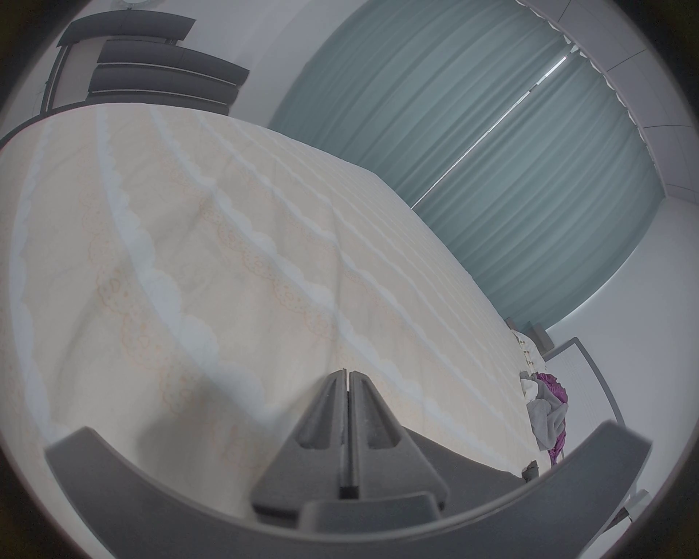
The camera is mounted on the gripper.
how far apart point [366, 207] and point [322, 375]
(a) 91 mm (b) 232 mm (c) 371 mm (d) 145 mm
c
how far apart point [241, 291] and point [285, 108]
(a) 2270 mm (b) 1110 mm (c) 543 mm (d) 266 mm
a
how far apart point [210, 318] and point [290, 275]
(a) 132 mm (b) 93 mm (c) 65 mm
c
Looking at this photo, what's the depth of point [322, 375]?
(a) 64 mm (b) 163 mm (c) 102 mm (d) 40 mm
c
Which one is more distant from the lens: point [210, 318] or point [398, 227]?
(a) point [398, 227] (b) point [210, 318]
a
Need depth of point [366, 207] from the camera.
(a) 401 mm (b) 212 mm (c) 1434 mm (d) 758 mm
a
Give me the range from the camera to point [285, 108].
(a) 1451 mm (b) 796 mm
a
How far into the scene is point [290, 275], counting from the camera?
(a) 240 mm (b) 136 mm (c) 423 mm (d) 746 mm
b
